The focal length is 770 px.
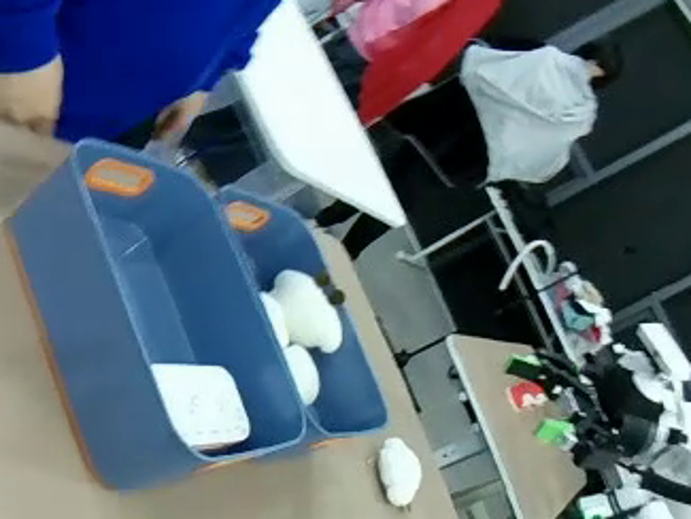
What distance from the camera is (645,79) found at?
4659 mm

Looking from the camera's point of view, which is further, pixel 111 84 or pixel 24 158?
pixel 111 84

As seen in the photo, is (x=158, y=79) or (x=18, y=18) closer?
(x=18, y=18)

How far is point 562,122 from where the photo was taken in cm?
323.1

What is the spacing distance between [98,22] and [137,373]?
36.9 cm

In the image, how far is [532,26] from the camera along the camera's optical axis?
501.4cm

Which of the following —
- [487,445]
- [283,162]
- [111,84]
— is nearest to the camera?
[111,84]

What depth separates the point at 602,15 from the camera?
4.780m

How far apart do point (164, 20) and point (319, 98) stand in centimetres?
99.8

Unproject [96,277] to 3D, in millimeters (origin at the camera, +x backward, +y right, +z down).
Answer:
(-537, -179, 11)

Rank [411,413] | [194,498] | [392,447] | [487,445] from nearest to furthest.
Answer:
[194,498] → [392,447] → [411,413] → [487,445]

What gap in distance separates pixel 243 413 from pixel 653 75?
4685mm

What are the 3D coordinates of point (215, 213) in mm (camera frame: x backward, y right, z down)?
(-731, -123, -45)

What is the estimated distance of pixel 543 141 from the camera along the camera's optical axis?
326.3 cm

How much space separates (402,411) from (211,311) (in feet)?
1.708

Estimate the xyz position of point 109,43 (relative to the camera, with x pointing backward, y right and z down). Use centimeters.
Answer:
(-71.7, -22.5, -21.7)

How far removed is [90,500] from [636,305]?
15.101 feet

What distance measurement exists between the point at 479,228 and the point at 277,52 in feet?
11.347

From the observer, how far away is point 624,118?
4726 millimetres

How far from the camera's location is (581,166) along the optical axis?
4844 mm

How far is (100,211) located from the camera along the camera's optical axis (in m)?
0.696

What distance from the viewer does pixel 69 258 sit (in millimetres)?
553

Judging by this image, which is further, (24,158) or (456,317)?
(456,317)
